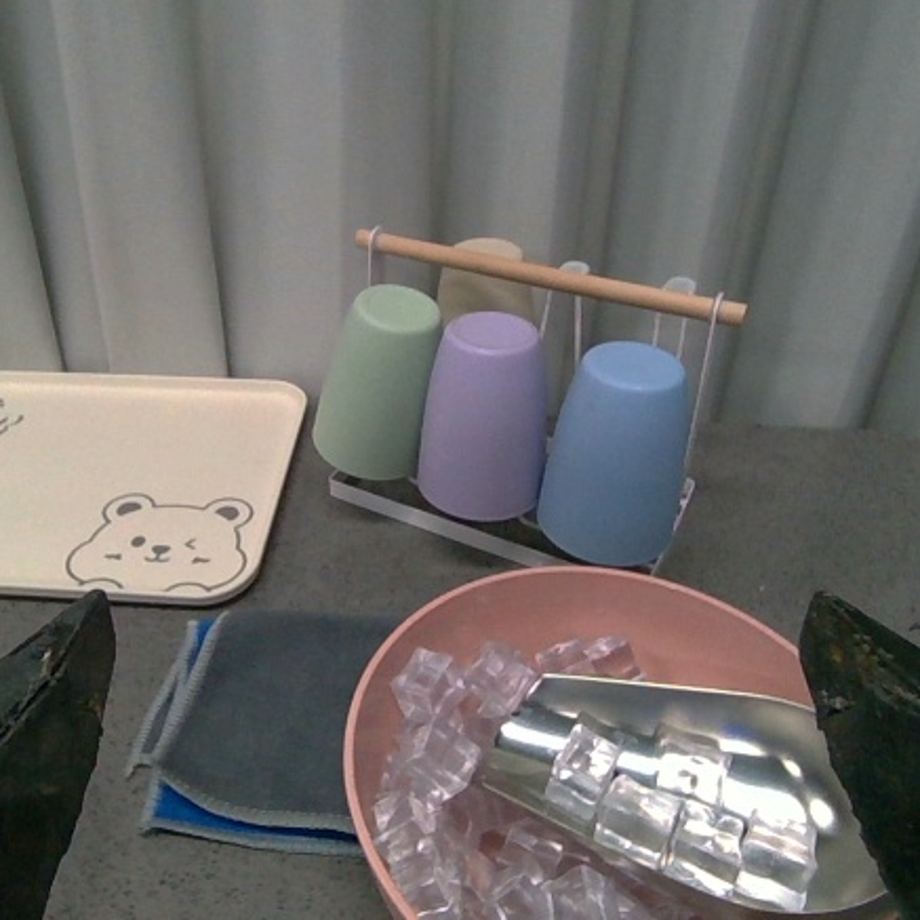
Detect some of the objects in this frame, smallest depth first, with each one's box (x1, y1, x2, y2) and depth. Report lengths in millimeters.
clear ice cube: [735, 813, 817, 912], 278 mm
clear ice cube: [663, 800, 745, 897], 286 mm
metal ice scoop: [480, 676, 893, 918], 296 mm
clear ice cube: [594, 775, 684, 869], 296 mm
clear ice cube: [655, 724, 731, 806], 306 mm
clear ice cube: [545, 722, 619, 827], 312 mm
clear ice cube: [389, 648, 467, 724], 353 mm
clear ice cube: [463, 642, 537, 720], 358 mm
clear ice cube: [583, 634, 644, 680], 372 mm
pink bowl: [343, 566, 811, 920], 377 mm
clear ice cube: [535, 638, 589, 674], 378 mm
dark gray cloth: [131, 611, 398, 853], 407 mm
blue cup: [537, 341, 691, 566], 434 mm
purple cup: [417, 312, 547, 522], 460 mm
green cup: [312, 284, 440, 480], 503 mm
cup drying rack: [328, 225, 747, 566], 541 mm
beige cup: [436, 238, 537, 326], 571 mm

